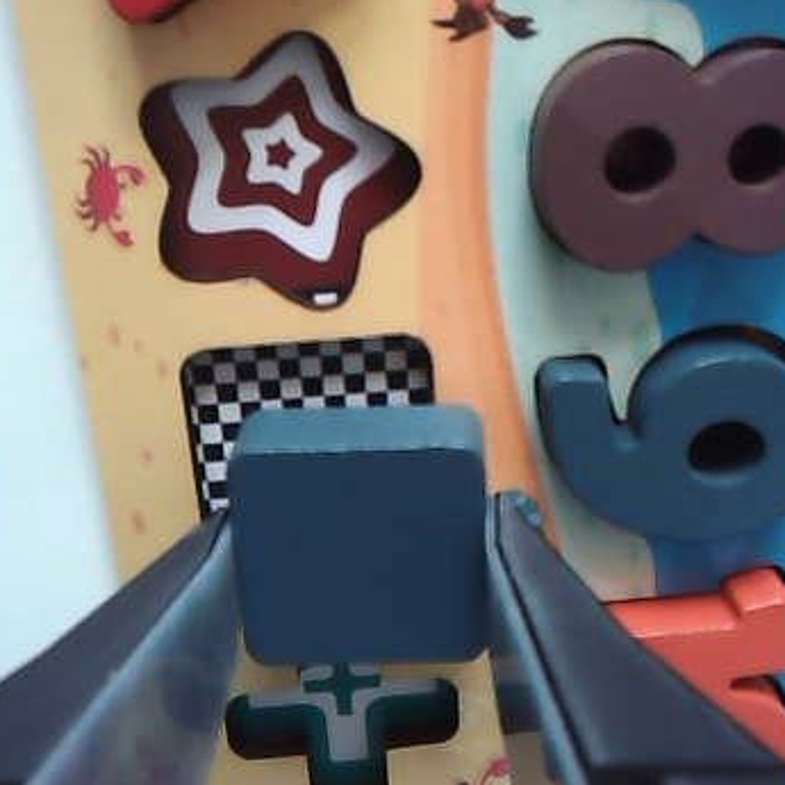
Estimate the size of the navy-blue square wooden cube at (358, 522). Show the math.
True span ~ 2.9 cm
Edges: (356, 409), (361, 660)
Span in the image = sqrt((361 - 356)**2 + (660 - 409)**2) = 251 px
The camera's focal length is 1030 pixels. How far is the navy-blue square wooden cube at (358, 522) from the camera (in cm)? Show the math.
Depth = focal length * true span / span in the image = 1030 * 2.9 / 251 = 11.9 cm
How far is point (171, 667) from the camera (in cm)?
8.8
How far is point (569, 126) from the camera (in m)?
0.125
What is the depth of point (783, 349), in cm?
14.4
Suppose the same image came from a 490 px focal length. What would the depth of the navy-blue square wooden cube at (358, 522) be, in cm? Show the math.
Depth = focal length * true span / span in the image = 490 * 2.9 / 251 = 5.7 cm
